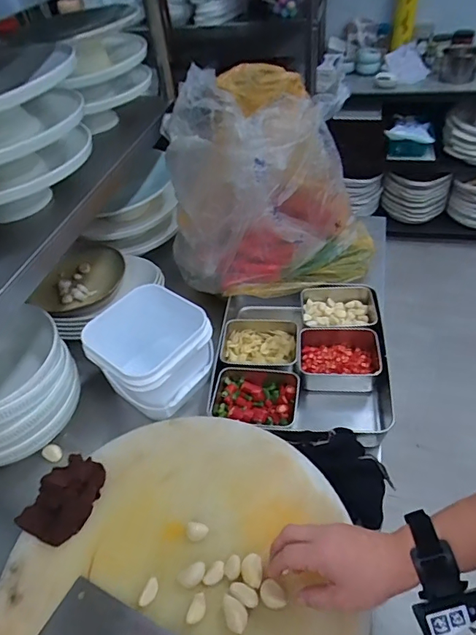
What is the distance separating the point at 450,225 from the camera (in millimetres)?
2397

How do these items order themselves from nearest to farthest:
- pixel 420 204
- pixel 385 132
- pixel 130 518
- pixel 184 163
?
pixel 130 518 < pixel 184 163 < pixel 385 132 < pixel 420 204

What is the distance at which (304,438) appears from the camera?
0.667 meters

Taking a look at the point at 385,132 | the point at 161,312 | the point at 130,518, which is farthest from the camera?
the point at 385,132

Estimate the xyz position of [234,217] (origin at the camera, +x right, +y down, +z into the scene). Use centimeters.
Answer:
(-0.6, -17.7, 79.4)

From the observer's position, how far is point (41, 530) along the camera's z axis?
564 millimetres

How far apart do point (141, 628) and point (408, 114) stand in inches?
89.92

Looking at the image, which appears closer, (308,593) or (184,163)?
(308,593)

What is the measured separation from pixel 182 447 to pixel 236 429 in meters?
0.081

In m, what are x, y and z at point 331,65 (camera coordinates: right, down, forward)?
(0.423, -1.148, 2.048)

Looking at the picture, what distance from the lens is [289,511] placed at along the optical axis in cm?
55.9

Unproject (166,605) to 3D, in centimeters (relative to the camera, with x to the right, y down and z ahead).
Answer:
(-7.9, 31.7, 49.5)

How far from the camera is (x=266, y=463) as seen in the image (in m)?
0.607

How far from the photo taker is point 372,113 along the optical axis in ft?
7.041

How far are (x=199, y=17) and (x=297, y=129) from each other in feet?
4.713

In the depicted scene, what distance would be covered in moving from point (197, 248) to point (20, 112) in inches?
13.98

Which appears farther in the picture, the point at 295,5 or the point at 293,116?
the point at 295,5

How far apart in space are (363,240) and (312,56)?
131.1 centimetres

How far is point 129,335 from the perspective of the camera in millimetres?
859

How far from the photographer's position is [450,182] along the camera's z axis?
2.241 metres

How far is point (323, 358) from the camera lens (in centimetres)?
79.5

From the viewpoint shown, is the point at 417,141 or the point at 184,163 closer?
the point at 184,163

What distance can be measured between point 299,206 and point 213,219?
0.559 feet
